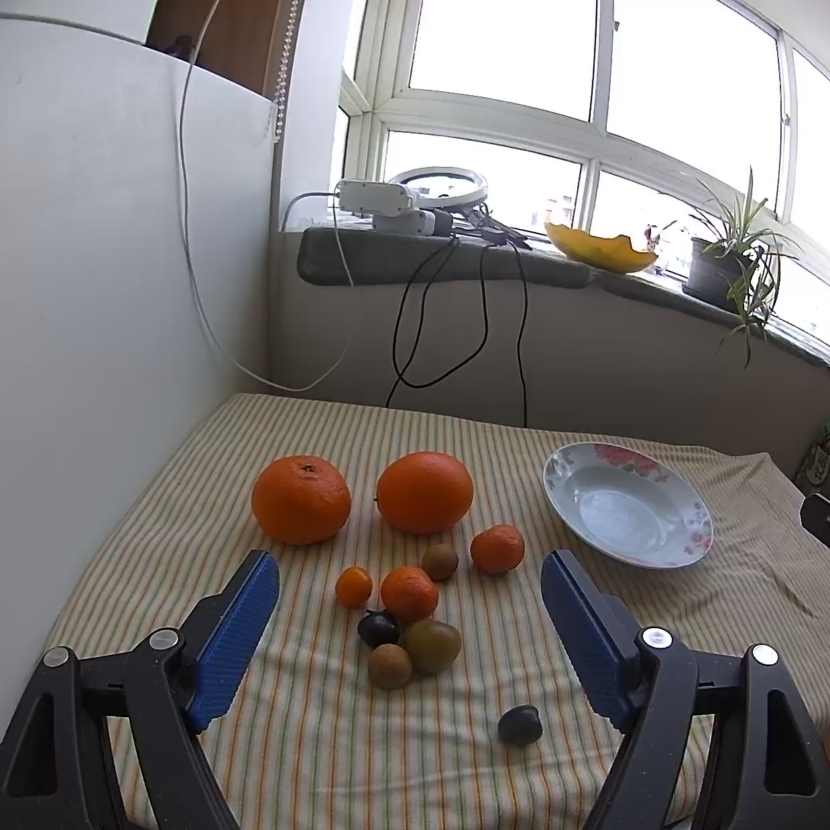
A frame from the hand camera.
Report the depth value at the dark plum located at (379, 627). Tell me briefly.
224mm from the camera.

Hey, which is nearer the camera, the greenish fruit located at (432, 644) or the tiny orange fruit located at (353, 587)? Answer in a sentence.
The greenish fruit sits closer.

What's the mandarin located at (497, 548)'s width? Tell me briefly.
About 40mm, judging by the image.

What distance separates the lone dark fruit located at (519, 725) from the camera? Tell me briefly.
Somewhere near 175mm.

